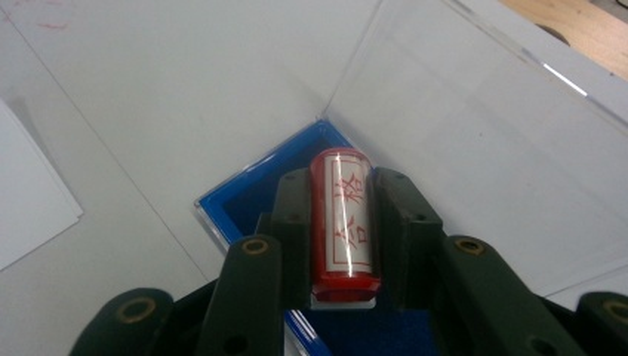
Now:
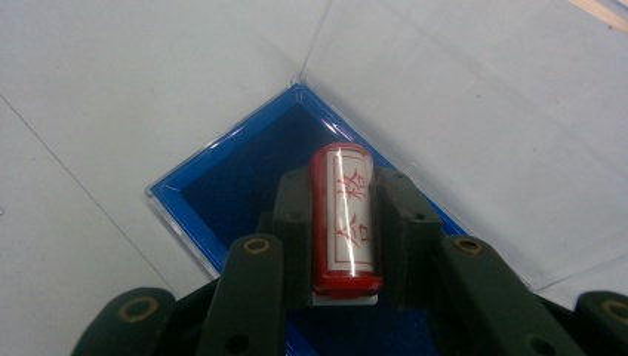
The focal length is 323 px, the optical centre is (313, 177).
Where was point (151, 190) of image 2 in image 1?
[199, 202]
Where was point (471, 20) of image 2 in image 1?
[480, 65]
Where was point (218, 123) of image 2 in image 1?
[254, 149]
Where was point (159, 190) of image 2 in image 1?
[205, 202]
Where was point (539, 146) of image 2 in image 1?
[536, 181]
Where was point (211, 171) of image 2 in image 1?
[247, 189]
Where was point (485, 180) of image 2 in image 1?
[482, 209]
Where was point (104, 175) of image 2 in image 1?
[161, 188]
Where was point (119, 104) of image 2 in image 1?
[175, 130]
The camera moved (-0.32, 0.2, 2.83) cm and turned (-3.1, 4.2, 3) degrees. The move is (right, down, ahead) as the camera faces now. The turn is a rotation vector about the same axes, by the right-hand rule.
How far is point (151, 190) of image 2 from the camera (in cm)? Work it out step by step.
In image 1: (199, 202)
Lens distortion: small
Without the rotation = (199, 202) rotated by (3.1, -4.2, -3) degrees = (173, 192)
Disparity in x = 173 − 151 = 22 px
Pixels from centre = 173 − 313 = -140 px
Depth = (focal length × move right − pixels from centre × move ahead) / disparity = (323 × (-0.32) − (-140) × 2.83) / 22 = (-103.36 − (-396.2)) / 22 = 292.84 / 22 = 13.3 cm
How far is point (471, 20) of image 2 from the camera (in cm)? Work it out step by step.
In image 1: (480, 65)
Lens distortion: small
Without the rotation = (480, 65) rotated by (3.1, -4.2, -3) degrees = (448, 41)
Disparity in x = 448 − 471 = -23 px
Pixels from centre = 448 − 313 = 135 px
Depth = (focal length × move right − pixels from centre × move ahead) / disparity = (323 × (-0.32) − 135 × 2.83) / (-23) = (-103.36 − 382.05) / (-23) = -485.41 / (-23) = 21.1 cm
